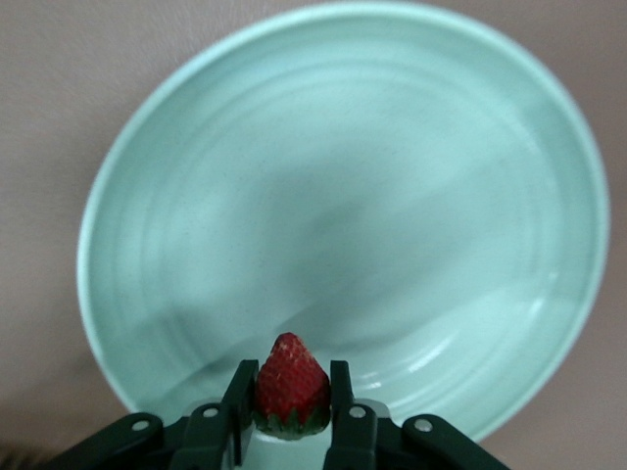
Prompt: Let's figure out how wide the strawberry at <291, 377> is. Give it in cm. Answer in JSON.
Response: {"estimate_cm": 2.8}

